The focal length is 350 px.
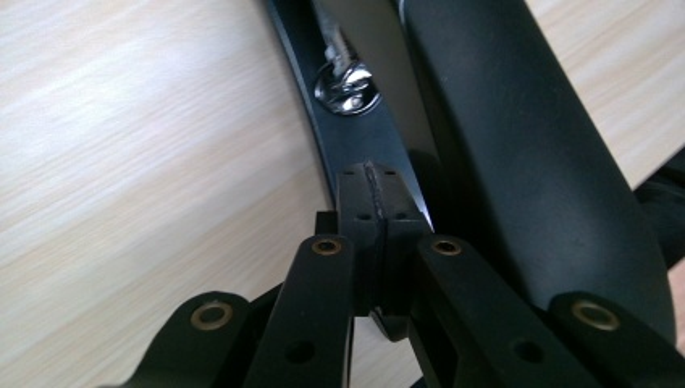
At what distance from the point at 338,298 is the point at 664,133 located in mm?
236

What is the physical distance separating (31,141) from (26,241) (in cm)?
3.7

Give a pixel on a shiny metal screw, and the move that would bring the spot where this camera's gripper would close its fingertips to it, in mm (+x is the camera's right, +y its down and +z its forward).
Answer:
(348, 86), offset (-8, -51, 32)

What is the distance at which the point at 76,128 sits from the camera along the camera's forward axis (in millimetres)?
133

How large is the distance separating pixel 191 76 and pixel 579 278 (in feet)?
0.483

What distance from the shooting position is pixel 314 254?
0.245 feet

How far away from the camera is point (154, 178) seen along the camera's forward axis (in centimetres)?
13.7

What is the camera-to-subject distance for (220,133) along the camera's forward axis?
0.474 ft

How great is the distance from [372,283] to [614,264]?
51mm

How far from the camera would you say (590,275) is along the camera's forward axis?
0.070 m

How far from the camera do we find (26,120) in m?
0.129

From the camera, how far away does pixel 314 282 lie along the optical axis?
6.6 centimetres

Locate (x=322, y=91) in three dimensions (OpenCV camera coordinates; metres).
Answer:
(-0.008, -0.042, 0.144)

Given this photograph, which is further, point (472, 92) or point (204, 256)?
point (204, 256)

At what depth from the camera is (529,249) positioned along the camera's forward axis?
0.072 meters

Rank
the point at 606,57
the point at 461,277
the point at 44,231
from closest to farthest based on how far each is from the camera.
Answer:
the point at 461,277, the point at 44,231, the point at 606,57

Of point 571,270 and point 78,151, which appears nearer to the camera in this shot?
point 571,270

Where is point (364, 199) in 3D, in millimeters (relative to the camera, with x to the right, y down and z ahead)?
(6, 2, 96)

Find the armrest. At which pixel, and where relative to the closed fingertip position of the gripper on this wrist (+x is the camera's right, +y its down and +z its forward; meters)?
(517, 146), offset (0.027, -0.017, -0.038)
